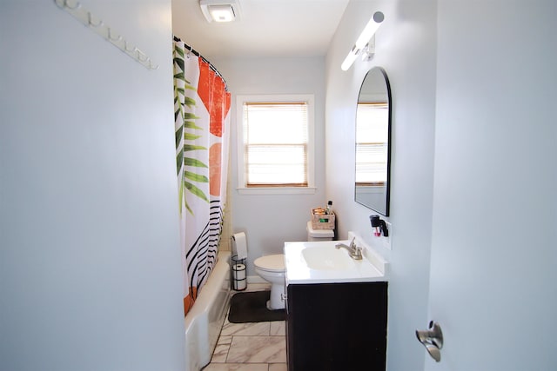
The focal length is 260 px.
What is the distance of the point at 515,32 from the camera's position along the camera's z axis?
428 mm

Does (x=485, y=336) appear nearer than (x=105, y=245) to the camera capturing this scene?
Yes

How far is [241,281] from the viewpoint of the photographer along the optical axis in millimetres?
2996

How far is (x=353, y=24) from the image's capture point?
1846 millimetres

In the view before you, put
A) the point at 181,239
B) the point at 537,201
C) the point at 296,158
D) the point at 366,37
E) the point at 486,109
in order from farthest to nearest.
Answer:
the point at 296,158 > the point at 181,239 > the point at 366,37 > the point at 486,109 > the point at 537,201

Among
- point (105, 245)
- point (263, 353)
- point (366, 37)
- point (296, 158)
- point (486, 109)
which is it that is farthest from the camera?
point (296, 158)

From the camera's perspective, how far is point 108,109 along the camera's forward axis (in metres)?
0.72

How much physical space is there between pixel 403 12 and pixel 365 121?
58 cm

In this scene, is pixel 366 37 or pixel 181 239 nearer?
pixel 366 37

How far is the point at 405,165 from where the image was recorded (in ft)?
3.73

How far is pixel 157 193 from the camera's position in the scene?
3.32 ft

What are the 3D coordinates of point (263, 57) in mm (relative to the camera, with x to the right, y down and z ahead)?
(-176, -1480, 2994)

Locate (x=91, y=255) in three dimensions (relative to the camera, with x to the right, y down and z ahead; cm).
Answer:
(-47, 18, 65)

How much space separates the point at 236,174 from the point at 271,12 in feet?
5.49

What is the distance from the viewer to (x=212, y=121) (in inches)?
90.4

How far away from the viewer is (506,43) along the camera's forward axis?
1.47ft

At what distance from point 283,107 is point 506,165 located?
2.78 m

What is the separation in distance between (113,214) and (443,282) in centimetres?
90

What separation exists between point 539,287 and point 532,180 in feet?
0.53

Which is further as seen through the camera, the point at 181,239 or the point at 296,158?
the point at 296,158

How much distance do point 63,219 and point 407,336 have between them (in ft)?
4.35

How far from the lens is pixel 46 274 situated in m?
0.53

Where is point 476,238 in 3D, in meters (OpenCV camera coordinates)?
(0.40, 0.11, 0.52)
